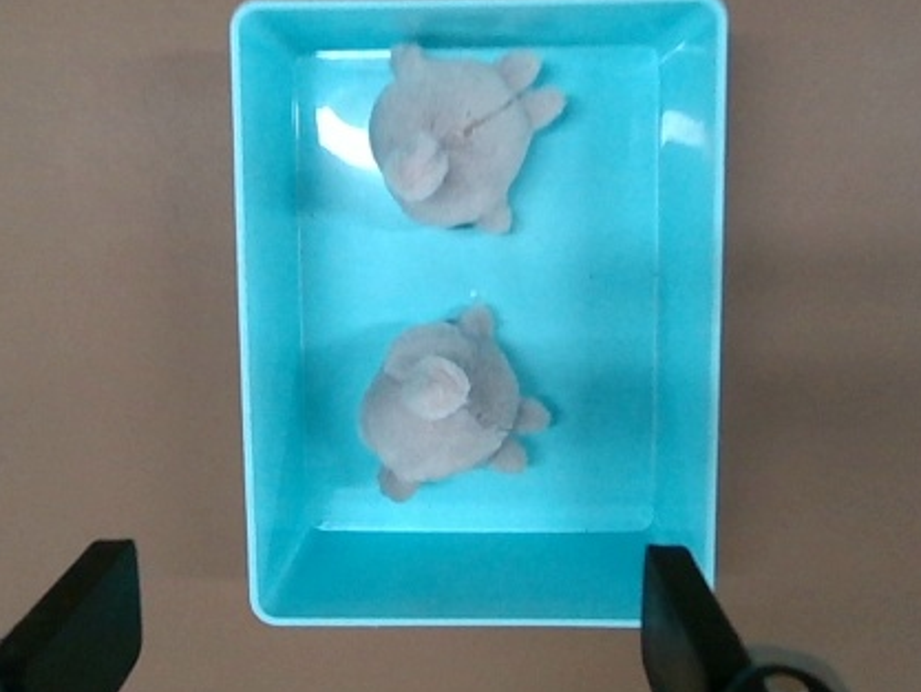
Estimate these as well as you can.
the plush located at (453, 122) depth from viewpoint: 48 cm
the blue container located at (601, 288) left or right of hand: Right
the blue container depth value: 53 cm
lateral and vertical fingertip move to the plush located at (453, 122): 2 cm right and 12 cm up
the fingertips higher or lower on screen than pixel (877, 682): Higher
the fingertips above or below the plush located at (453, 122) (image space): Below
